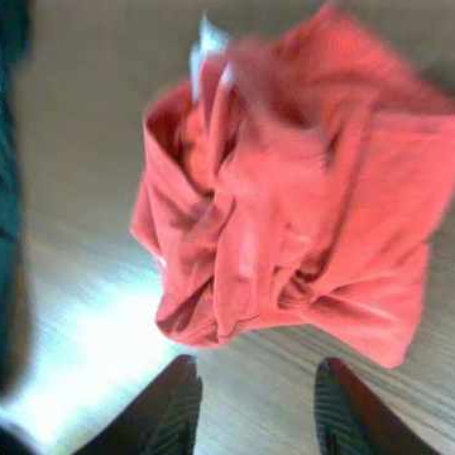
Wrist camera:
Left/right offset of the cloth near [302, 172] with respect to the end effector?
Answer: right 23 mm
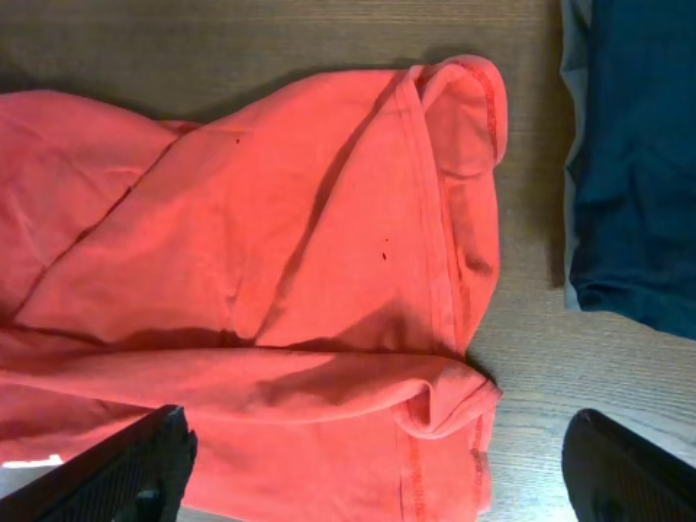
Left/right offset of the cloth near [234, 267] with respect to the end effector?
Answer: left 101 mm
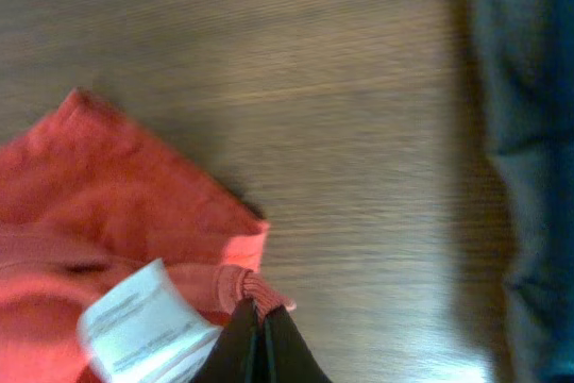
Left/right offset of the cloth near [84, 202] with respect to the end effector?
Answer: left 104 mm
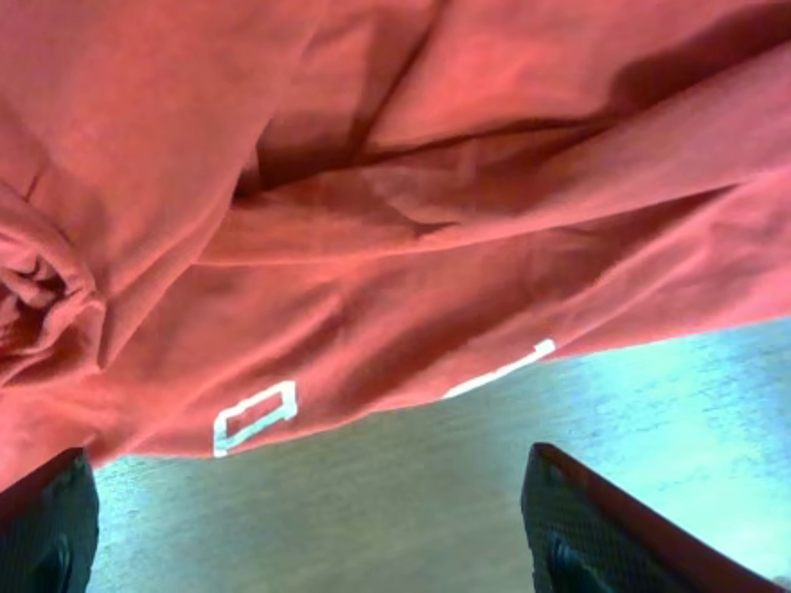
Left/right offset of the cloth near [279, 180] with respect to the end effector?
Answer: left 12 mm
